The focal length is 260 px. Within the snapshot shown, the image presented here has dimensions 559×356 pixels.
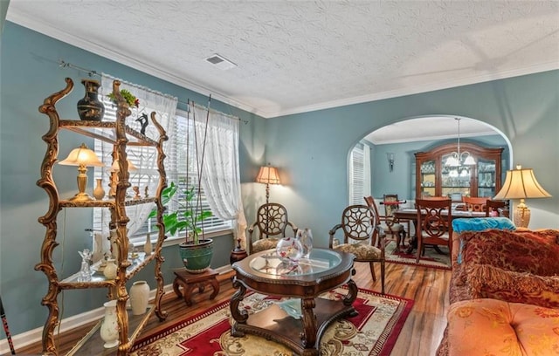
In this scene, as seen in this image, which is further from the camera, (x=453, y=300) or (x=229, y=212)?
(x=229, y=212)

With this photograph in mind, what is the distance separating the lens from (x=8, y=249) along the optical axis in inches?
80.5

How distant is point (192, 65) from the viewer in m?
2.99

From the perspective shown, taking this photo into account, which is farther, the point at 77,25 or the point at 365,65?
the point at 365,65

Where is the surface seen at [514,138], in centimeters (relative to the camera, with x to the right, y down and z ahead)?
(275, -46, 308)

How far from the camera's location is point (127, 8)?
2051 mm

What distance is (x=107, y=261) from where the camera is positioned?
2.01 meters

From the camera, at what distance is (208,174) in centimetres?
357

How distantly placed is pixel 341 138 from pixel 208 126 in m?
2.03

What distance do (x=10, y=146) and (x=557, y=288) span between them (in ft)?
11.5

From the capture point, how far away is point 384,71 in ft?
10.2

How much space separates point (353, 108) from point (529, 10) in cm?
220

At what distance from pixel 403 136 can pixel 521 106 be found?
12.0 ft

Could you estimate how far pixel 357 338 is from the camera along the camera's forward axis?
83.1 inches

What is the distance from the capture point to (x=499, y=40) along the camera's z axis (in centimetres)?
250

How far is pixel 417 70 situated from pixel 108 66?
3.39 m

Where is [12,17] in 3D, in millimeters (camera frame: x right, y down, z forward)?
(-2099, -1268, 2072)

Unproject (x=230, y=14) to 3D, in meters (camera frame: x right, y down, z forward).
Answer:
(-0.39, -1.31, 2.10)

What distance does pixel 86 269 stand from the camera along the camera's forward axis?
78.5 inches

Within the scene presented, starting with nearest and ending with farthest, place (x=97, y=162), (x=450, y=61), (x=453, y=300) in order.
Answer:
1. (x=453, y=300)
2. (x=97, y=162)
3. (x=450, y=61)

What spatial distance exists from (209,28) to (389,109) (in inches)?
106

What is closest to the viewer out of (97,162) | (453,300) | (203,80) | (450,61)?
(453,300)

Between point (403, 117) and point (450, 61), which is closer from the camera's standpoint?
point (450, 61)
